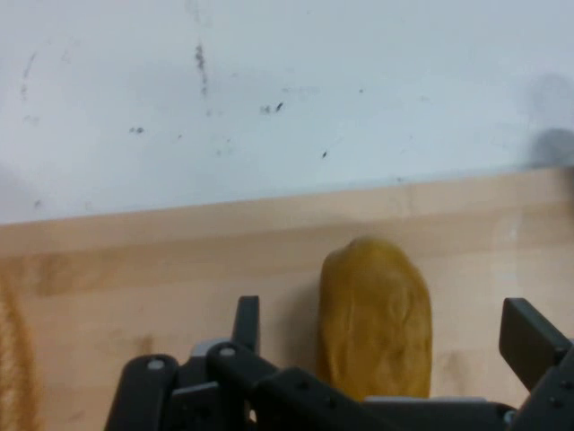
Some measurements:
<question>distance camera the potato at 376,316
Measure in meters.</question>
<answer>0.217 m</answer>
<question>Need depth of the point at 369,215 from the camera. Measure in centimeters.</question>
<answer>28.7 cm</answer>
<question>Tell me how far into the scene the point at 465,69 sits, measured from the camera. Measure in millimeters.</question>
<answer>332 mm</answer>
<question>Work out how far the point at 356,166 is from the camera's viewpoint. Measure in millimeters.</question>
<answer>318 mm</answer>
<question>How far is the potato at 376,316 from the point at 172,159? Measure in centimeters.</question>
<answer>16.9 cm</answer>
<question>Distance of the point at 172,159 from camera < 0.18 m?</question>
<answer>no</answer>
